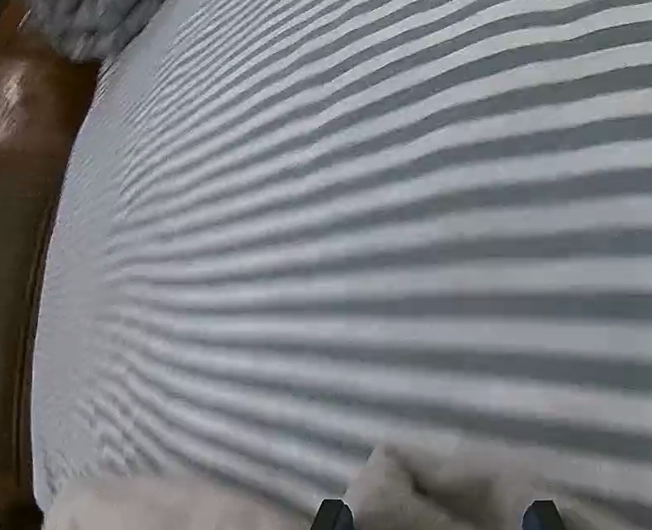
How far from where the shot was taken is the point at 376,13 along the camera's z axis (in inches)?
9.81

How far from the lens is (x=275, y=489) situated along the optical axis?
199 mm

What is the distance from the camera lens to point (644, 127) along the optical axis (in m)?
0.12

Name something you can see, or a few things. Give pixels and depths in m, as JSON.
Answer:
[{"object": "pants", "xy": [422, 485], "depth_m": 0.126}]

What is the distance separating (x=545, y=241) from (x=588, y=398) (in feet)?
0.15

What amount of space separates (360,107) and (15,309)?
41.60 inches

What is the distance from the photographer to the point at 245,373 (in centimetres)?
23.9

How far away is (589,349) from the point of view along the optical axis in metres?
0.12

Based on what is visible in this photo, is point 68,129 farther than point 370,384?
Yes

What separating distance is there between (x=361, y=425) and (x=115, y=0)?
3.193 feet

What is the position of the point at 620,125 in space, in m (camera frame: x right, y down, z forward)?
(0.081, -0.045, 0.125)

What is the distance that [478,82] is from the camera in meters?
0.17

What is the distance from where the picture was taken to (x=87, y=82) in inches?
45.00

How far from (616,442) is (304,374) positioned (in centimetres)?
12.8

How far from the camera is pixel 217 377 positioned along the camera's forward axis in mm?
260

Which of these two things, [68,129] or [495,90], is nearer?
[495,90]

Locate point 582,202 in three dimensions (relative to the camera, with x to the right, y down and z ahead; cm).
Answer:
(7.0, -2.0, 12.9)

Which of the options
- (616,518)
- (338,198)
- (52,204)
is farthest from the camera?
(52,204)
